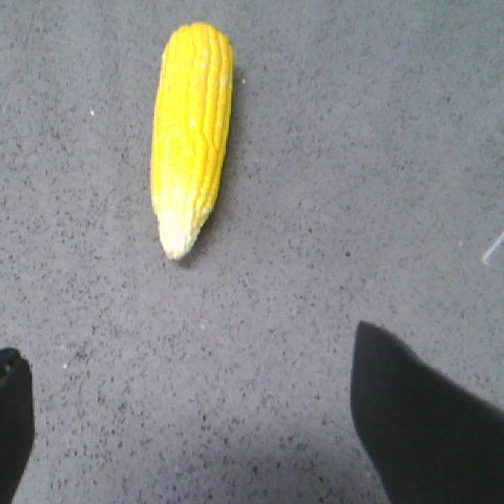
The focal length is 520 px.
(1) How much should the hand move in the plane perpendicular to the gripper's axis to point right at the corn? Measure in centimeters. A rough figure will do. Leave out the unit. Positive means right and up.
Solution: [+0, +3]
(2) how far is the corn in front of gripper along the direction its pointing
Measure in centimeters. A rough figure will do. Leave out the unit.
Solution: 23
